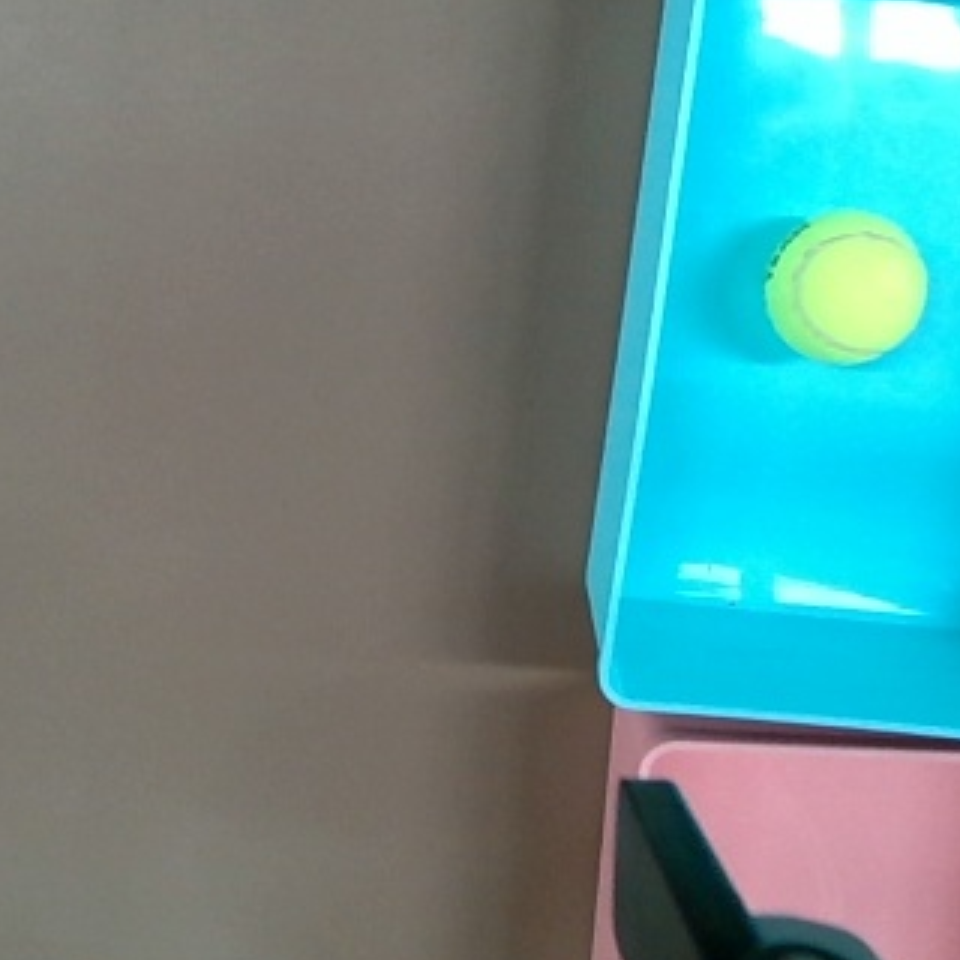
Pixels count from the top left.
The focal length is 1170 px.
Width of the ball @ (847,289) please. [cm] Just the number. 6.6
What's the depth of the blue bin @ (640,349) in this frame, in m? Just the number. 0.476
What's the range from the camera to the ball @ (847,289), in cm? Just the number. 48.0
